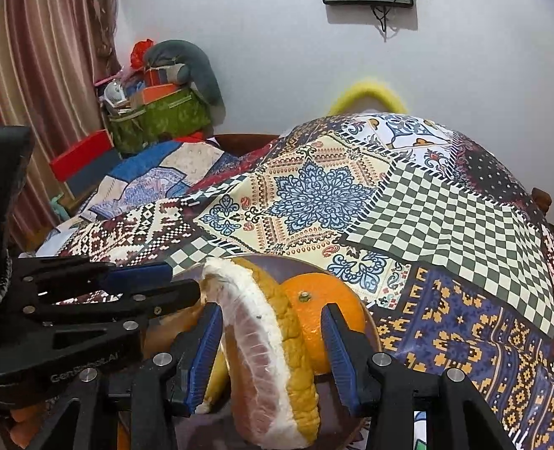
The green bag @ (160, 117) appears at a camera distance of 49 inches.
Between the patchwork cloth @ (443, 221) and the point at (329, 87), the lens is nearest to the patchwork cloth @ (443, 221).
From where the picture was taken, the dark purple plate @ (331, 447) is about 4 inches away.
The segment joining the point at (112, 81) and the dark purple plate @ (331, 447) has a length of 80 inches.
Depth comparison of the point at (160, 68) and the point at (423, 391): the farther is the point at (160, 68).
Of the point at (165, 243) and the orange @ (314, 290), the one with the larger depth is the point at (165, 243).
Seen from the camera, the point at (305, 360) lies at a depth of 4 inches.
The green bag @ (160, 117) lies at a distance from the point at (305, 360) of about 57 inches.
